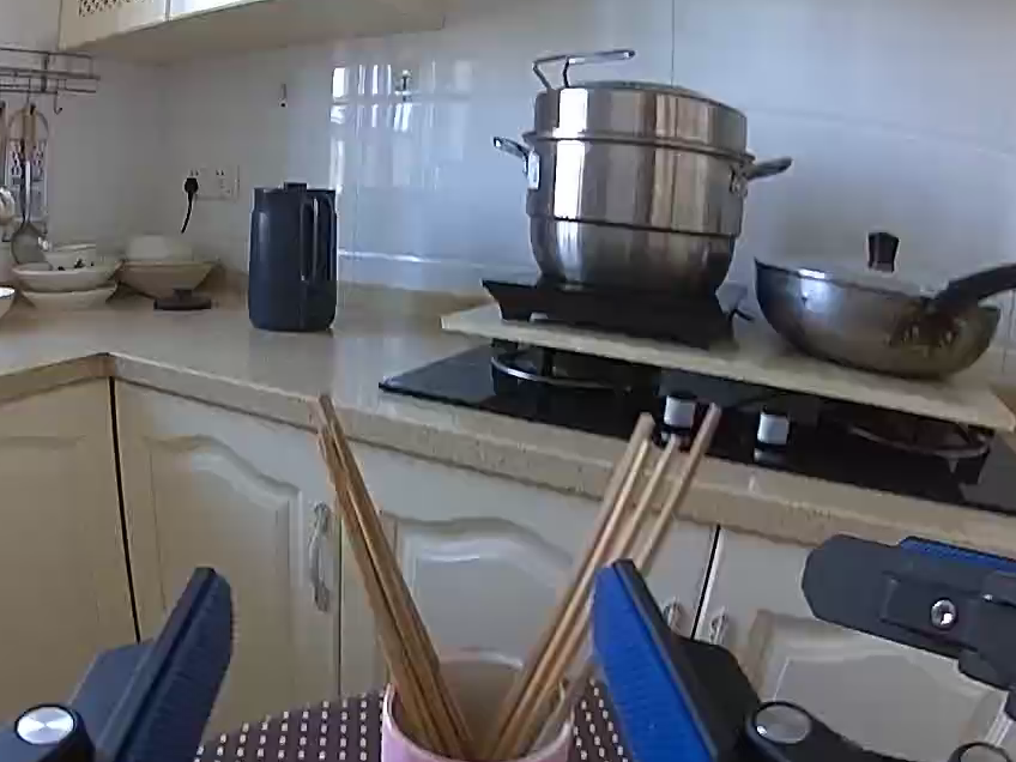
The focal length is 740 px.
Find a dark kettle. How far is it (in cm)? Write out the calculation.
Position in the image: (292, 259)
Endpoints: (249, 257), (337, 258)
Apparent span = sqrt((337 - 249)^2 + (258 - 257)^2) = 88 px
Actual span: about 13.8 cm
Distance = focal length * actual span / apparent span = 740 * 13.8 / 88 = 116.0 cm
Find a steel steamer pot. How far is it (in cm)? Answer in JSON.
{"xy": [632, 179], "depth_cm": 76.3}
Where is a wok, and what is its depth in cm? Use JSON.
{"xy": [883, 310], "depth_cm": 61.0}
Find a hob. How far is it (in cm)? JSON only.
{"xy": [739, 418], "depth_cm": 73.6}
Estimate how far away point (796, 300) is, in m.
0.700
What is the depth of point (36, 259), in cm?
134.0
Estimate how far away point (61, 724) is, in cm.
7.2
